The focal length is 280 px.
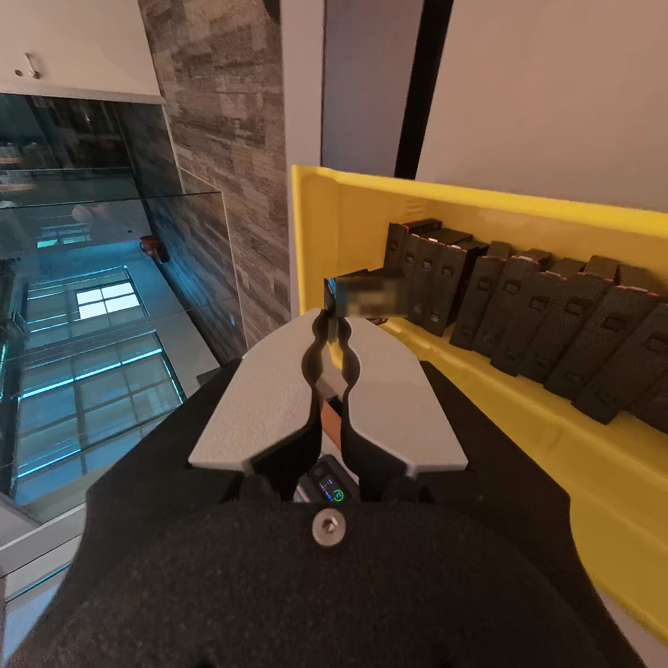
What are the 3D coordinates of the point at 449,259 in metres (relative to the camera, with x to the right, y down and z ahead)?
(0.065, -0.042, 0.157)

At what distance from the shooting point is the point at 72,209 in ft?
14.443

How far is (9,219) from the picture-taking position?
13.636 feet

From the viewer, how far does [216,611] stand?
40mm

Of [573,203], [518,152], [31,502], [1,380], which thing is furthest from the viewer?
[1,380]

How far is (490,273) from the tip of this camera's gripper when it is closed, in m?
0.084

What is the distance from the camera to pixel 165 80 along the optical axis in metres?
2.526

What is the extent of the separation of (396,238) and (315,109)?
0.168 meters

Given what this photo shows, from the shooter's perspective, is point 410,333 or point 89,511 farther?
point 410,333

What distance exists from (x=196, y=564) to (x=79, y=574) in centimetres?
2.0

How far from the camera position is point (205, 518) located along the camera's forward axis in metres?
0.050

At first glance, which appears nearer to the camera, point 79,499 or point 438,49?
point 438,49

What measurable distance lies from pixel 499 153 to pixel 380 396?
0.162 meters

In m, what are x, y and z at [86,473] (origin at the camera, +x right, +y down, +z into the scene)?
(-3.114, 1.757, 3.525)

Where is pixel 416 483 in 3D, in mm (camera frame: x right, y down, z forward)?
(18, 32, 61)

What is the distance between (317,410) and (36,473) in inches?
206.39

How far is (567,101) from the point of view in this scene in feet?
0.424

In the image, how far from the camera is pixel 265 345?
100 mm

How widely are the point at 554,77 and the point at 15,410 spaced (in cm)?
593.8

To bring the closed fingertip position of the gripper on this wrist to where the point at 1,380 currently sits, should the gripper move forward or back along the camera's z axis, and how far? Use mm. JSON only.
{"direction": "forward", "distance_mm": 3707}

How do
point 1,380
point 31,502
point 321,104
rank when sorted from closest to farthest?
point 321,104 < point 31,502 < point 1,380

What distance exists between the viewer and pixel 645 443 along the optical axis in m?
0.117

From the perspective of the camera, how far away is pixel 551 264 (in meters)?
0.148

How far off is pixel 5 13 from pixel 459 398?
3843 mm

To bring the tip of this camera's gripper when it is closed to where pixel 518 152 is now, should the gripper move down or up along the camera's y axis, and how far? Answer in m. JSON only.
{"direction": "up", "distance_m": 0.088}

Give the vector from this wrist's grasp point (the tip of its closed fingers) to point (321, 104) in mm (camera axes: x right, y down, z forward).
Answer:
(-10, -191, 101)

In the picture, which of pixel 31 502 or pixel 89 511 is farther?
pixel 31 502
